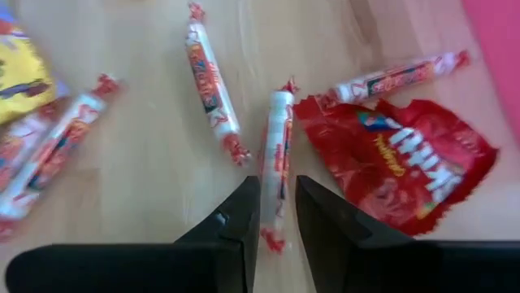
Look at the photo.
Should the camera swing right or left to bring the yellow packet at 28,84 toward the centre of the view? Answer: Left.
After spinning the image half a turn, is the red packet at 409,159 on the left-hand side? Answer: Yes.
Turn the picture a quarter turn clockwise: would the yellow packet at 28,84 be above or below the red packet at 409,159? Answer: Above.
